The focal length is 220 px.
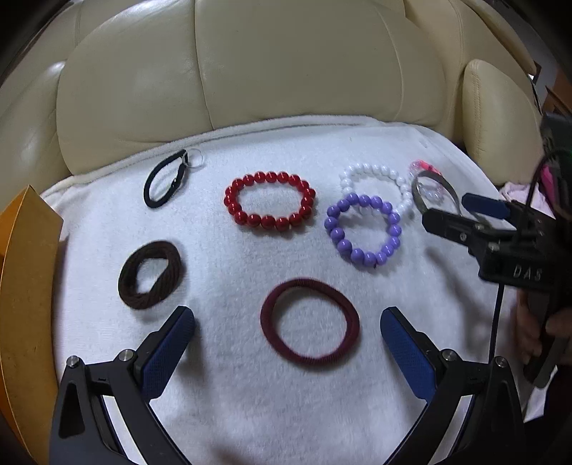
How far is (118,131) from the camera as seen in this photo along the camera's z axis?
0.172m

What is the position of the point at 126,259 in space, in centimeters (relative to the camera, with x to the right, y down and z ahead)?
(-11.5, 1.0, 12.8)

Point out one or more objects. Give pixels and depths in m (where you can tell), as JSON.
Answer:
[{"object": "orange cardboard box", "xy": [21, 304]}, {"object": "white bead bracelet", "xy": [368, 170]}, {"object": "brown hair tie", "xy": [125, 282]}, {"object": "maroon hair tie", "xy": [266, 327]}, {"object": "white towel", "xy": [250, 393], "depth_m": 0.093}, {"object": "red bead bracelet", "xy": [228, 200]}]

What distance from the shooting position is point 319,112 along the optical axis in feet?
0.747

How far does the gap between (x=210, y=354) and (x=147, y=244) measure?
0.269 feet

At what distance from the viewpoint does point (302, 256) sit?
13.6 cm

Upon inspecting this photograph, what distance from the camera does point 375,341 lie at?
111 mm

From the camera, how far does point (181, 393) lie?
0.089 meters

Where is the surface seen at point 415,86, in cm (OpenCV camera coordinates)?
(21.0, -25.9, 23.8)

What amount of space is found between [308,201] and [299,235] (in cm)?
2.6

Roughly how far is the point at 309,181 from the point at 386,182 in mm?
73

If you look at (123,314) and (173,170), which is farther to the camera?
(173,170)

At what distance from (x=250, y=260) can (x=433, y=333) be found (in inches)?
5.12

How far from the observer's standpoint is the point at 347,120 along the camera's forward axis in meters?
0.237

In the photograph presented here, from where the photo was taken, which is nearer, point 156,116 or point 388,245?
point 388,245

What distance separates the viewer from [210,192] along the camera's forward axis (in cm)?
16.3

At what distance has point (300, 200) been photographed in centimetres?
15.9

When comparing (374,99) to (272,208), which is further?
(374,99)
